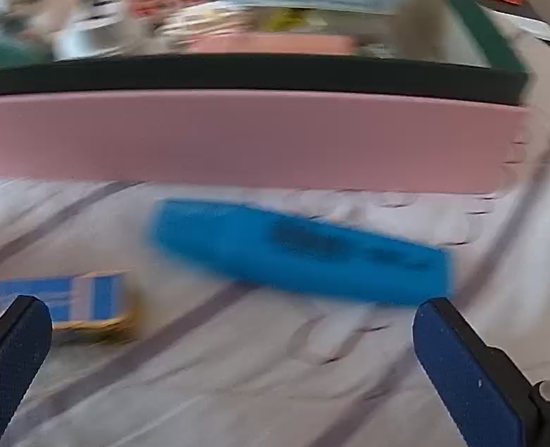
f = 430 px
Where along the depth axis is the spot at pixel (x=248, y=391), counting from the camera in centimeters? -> 12.1cm, roughly.
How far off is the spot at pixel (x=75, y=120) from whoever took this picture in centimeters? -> Around 14.2cm.
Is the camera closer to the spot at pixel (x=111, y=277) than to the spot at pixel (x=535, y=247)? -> yes
